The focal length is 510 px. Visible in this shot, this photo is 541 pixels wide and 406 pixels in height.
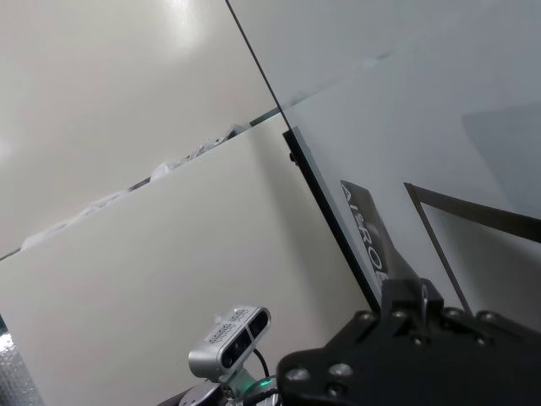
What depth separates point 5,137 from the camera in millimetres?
1164

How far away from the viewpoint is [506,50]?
0.687 feet

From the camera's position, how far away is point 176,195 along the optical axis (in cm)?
105.8

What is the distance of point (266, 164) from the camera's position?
3.465 ft

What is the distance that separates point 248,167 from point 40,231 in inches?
20.05

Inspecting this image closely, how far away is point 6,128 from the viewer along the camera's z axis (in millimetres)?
1164

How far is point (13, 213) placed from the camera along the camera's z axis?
117.1 centimetres

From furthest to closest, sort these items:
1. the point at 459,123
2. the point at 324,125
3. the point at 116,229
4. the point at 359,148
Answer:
the point at 116,229, the point at 324,125, the point at 359,148, the point at 459,123

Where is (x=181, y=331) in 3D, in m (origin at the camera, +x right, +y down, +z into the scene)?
(-0.201, 0.254, 1.067)

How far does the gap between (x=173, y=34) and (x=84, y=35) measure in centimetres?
19.7

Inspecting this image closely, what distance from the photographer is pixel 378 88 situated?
0.372m

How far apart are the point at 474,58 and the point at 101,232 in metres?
0.949

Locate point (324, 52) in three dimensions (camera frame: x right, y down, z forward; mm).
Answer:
(41, -139, 455)

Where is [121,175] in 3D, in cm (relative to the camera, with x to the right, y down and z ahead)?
(-35.7, -7.8, 117.1)

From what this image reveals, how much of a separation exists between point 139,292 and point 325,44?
77.0 cm

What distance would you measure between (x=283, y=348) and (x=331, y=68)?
0.743m

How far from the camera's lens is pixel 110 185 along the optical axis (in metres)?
1.171

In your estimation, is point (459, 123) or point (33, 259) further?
point (33, 259)

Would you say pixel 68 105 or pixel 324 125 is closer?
pixel 324 125

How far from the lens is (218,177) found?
1.057 metres

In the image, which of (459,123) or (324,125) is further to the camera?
(324,125)

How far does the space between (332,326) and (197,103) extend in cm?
57.6

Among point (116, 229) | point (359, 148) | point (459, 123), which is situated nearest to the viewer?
point (459, 123)
